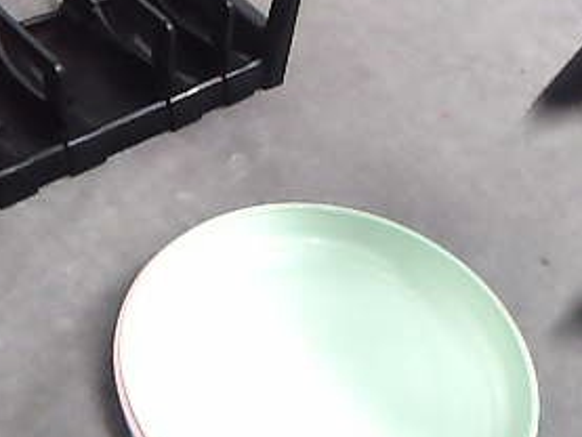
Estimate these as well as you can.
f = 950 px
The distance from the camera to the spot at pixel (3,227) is 52 centimeters.
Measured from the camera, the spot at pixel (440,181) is 61 centimeters away.
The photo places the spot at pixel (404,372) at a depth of 50 centimeters.
